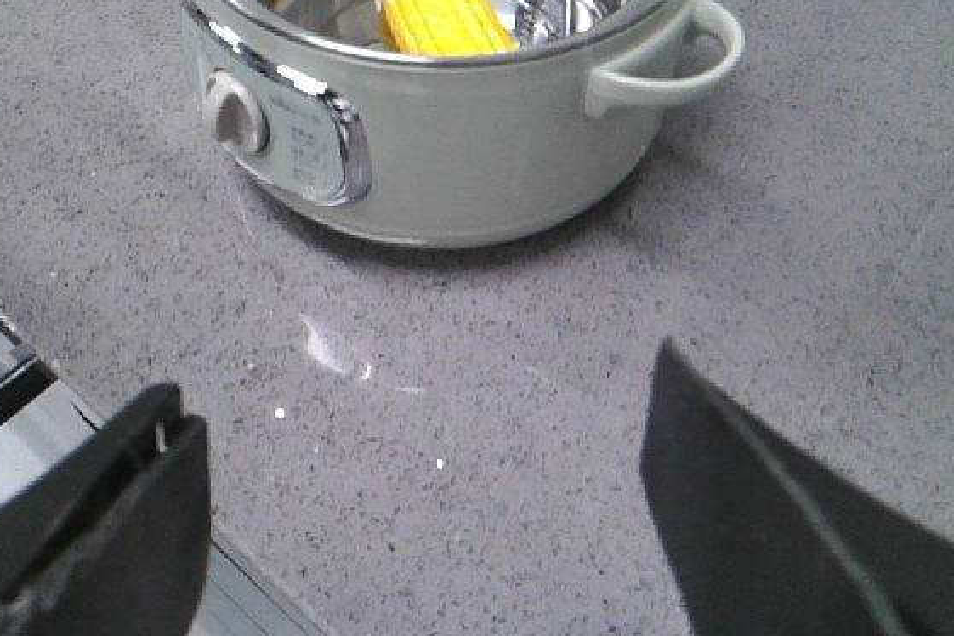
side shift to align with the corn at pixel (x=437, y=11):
Right 1.1 centimeters.
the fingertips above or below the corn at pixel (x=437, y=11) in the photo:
Below.
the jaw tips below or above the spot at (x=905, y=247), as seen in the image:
Below.
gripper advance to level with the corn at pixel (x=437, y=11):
31.1 centimeters.
